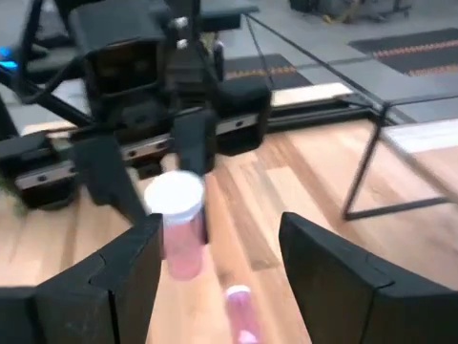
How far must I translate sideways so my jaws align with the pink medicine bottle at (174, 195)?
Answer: 0.8 inches to the left.
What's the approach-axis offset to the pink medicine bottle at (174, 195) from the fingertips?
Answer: 1.2 inches.
